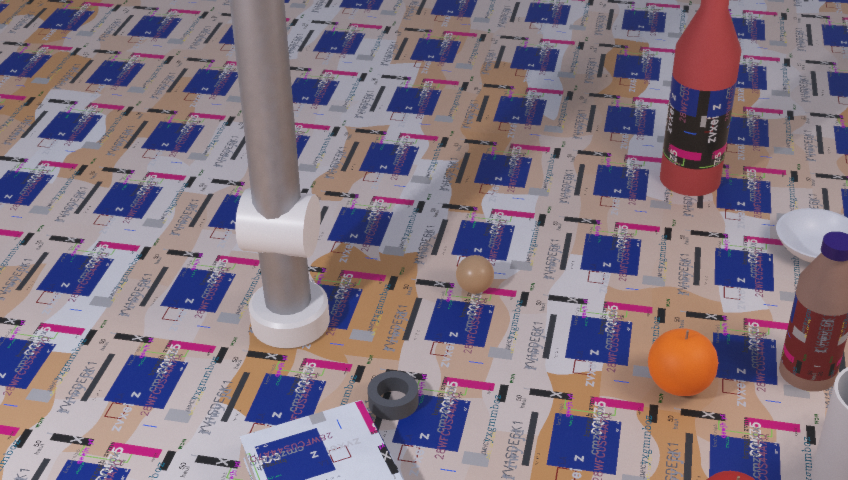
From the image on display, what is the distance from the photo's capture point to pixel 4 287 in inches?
53.12

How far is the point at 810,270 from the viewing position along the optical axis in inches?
44.56

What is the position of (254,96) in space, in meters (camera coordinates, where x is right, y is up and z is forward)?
(-0.158, 0.134, 1.095)

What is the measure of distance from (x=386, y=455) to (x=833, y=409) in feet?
1.321

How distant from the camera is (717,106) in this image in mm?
1389

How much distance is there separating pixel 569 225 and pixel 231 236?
408 millimetres

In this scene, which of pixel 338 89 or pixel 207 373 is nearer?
pixel 207 373

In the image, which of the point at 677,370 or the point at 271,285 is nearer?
the point at 677,370

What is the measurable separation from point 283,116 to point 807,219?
65.9 cm

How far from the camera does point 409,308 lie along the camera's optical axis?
4.284 ft

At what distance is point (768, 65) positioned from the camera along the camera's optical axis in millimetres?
1725

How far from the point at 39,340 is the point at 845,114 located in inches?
42.81

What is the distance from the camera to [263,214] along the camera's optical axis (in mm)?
1172

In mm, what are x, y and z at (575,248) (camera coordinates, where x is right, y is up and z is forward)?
(179, -10, 1386)

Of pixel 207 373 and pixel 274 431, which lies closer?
pixel 274 431

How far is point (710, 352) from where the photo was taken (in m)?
1.160

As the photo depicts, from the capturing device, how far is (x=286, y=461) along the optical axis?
3.572 ft
